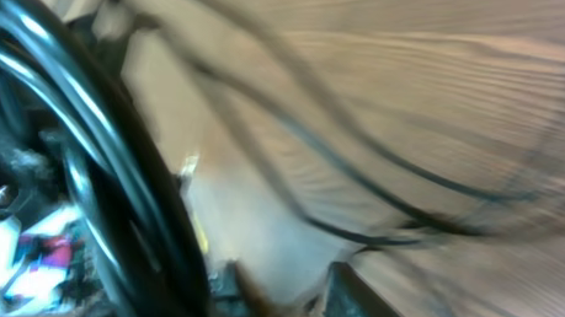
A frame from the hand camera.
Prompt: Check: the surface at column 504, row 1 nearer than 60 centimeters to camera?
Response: yes

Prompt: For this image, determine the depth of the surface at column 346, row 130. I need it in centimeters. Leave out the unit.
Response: 44.9

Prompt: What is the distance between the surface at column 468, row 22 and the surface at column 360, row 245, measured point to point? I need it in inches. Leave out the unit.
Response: 8.6

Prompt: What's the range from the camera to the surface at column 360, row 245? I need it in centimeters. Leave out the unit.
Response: 38.9

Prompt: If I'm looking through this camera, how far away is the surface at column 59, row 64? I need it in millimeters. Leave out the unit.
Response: 64

